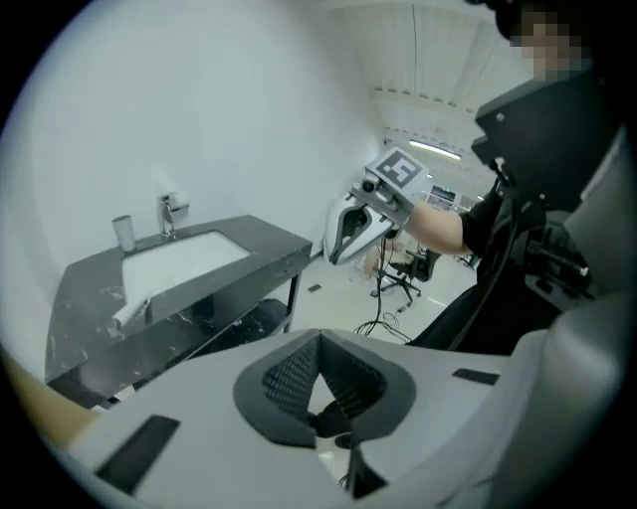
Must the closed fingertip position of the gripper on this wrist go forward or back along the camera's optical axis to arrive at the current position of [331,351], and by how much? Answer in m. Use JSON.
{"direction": "back", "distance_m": 0.023}

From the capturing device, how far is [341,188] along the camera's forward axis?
96.27 inches

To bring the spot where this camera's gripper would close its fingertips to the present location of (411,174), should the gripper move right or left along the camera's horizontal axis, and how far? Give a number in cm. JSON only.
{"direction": "right", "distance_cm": 12.5}

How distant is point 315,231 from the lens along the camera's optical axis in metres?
2.186

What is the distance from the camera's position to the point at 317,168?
1615 millimetres

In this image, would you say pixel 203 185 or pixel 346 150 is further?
pixel 346 150

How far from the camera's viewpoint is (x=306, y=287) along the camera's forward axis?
1998 mm

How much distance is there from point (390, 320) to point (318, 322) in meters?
0.959

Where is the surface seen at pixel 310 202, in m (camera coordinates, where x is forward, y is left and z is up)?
(1.780, 0.105, 0.659)

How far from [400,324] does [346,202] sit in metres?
2.050

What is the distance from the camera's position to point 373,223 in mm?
201

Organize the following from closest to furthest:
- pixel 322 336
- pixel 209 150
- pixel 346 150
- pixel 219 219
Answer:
1. pixel 322 336
2. pixel 209 150
3. pixel 219 219
4. pixel 346 150

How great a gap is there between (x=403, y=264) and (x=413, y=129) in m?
4.272

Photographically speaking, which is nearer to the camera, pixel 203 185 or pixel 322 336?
pixel 322 336

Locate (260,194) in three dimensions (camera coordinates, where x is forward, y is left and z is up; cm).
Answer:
(109.7, 46.1, 48.8)

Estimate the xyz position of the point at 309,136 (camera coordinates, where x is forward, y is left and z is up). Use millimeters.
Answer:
(1268, 95, 1193)

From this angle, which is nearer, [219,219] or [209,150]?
[209,150]

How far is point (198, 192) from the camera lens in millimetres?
679

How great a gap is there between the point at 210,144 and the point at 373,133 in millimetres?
3744

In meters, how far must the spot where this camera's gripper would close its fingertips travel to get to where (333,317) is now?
1.714

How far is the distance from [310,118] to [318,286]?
1.971 meters

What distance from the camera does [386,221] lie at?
202 millimetres

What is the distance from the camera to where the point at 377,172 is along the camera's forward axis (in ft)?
0.634

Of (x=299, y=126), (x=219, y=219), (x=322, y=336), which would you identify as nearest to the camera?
(x=322, y=336)

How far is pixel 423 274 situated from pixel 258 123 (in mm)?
2508

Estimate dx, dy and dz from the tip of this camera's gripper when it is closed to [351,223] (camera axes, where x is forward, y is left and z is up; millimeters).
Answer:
(123, -45, 106)

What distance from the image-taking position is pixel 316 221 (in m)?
2.088
